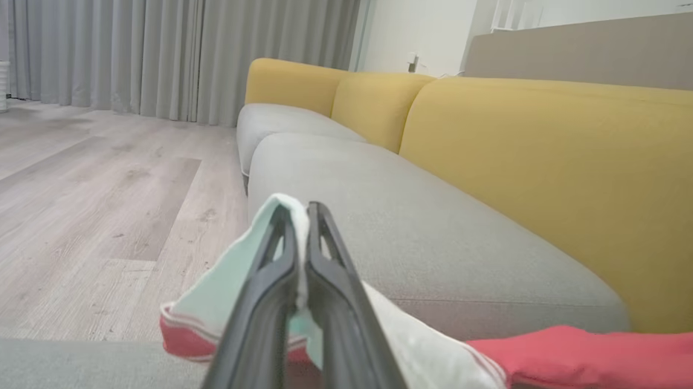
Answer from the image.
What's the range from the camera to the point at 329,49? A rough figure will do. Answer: 3.4 m
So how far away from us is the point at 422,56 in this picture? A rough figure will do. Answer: 2.1 m
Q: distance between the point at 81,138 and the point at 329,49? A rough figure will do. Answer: 2.3 m
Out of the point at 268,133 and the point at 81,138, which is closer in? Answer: the point at 268,133
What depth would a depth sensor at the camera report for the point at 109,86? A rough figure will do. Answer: 3.0 m
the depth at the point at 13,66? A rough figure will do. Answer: 2.7 m
